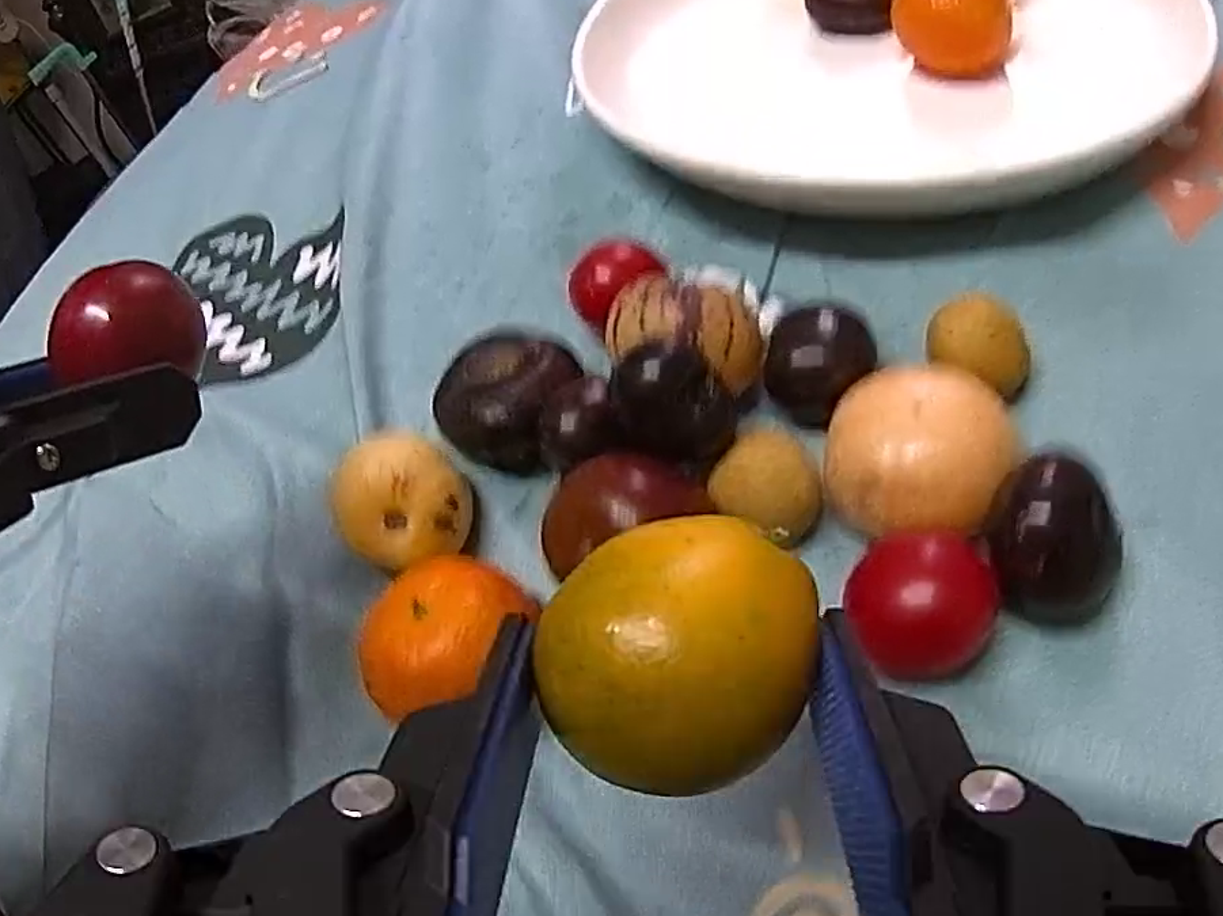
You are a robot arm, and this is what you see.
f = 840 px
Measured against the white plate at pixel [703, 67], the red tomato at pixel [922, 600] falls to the right in the image.
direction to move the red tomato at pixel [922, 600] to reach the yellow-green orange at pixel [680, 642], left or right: left
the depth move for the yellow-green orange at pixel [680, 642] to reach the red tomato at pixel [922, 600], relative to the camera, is farther
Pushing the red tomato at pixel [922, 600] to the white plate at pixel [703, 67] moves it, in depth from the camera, farther
